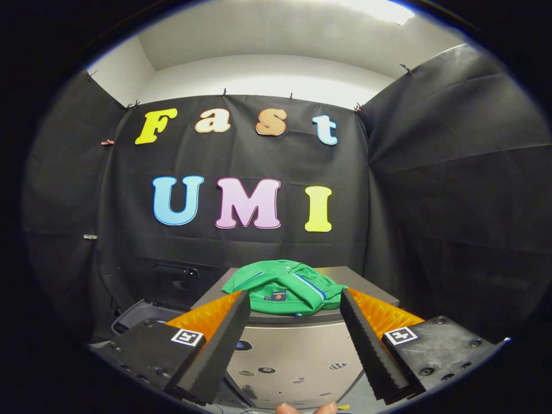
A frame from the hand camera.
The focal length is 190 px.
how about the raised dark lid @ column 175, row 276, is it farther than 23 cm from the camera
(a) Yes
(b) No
a
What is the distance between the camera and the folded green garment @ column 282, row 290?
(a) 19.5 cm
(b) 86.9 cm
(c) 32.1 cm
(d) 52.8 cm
c
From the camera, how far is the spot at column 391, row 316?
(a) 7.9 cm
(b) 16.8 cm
a
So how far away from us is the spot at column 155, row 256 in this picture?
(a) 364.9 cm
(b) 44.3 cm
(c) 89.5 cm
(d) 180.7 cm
c
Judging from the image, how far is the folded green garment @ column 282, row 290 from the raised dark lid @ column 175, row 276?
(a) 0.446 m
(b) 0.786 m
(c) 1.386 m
a
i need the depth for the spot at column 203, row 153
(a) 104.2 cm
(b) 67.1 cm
a
